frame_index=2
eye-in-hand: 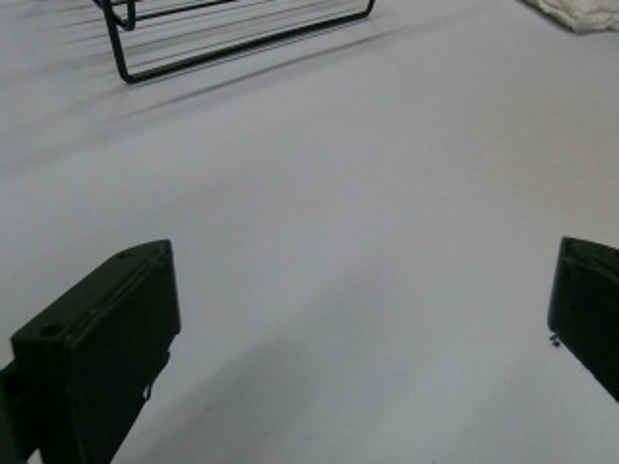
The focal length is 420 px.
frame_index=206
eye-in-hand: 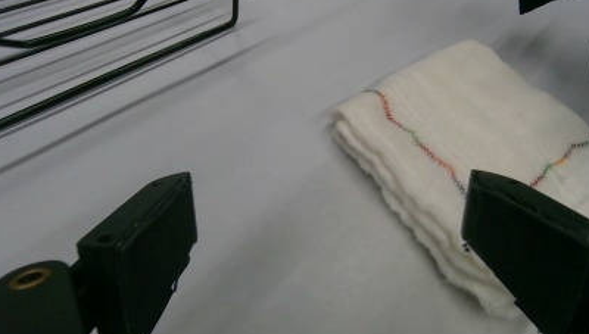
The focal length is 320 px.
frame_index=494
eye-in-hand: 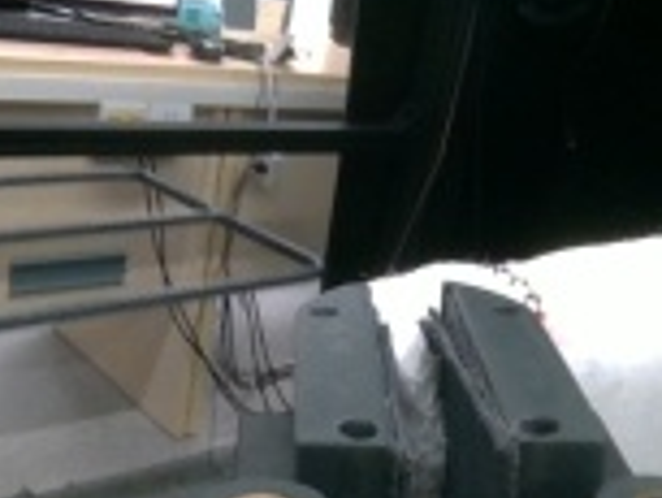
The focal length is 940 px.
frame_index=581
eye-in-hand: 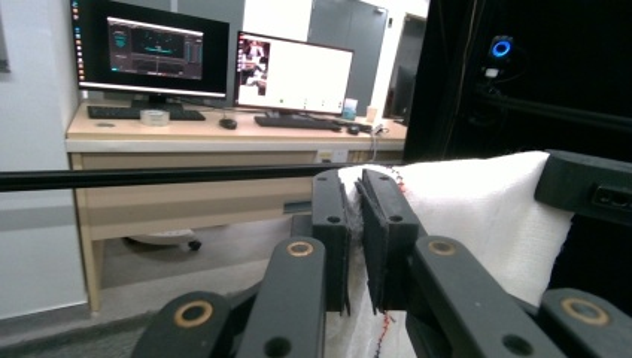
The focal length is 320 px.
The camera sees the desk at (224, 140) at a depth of 1257 millimetres.
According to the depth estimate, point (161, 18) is 1364 millimetres from the camera.
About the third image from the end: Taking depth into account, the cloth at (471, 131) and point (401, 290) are 103 millimetres apart.
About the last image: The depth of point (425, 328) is 69 millimetres.
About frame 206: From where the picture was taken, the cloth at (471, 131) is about 186 millimetres away.
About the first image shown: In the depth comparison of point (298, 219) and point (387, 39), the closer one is point (298, 219).
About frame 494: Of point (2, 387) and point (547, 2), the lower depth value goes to point (547, 2).
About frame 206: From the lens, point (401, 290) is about 149 millimetres away.
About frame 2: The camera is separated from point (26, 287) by 148 millimetres.
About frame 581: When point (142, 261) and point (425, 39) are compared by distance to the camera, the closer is point (425, 39).
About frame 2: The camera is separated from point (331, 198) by 197 millimetres.
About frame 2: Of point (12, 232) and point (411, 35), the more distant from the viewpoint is point (411, 35).
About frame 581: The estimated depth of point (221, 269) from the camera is 1646 millimetres.
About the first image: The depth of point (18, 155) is 184 millimetres.
